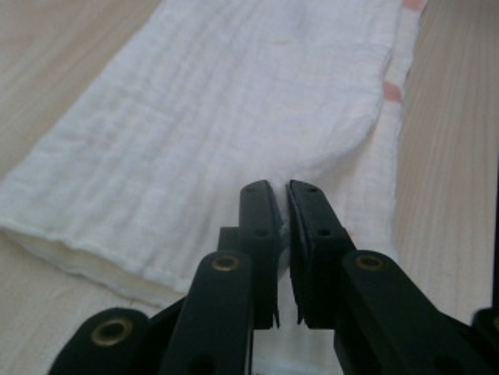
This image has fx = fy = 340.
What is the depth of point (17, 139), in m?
0.138
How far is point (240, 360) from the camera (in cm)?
4.7
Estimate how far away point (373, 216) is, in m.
0.146
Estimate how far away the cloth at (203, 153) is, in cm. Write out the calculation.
Real span ≈ 16.1 cm
Endpoints: (30, 153), (395, 153)
Apparent span = 395 - 30 = 365 px
Depth = focal length × real span / apparent span = 340 × 16.1 / 365 = 15.0 cm
